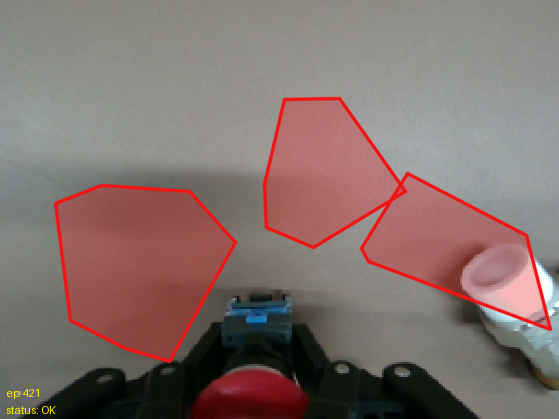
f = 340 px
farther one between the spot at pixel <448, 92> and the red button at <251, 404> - The spot at pixel <448, 92>.
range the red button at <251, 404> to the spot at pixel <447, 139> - 6in.
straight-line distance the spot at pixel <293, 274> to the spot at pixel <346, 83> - 4in.
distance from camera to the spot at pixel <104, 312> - 7in.
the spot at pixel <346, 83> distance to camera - 7in.
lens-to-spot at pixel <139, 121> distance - 7in.
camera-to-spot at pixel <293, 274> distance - 7in.
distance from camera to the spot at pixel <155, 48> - 7in.
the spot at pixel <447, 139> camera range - 7in.
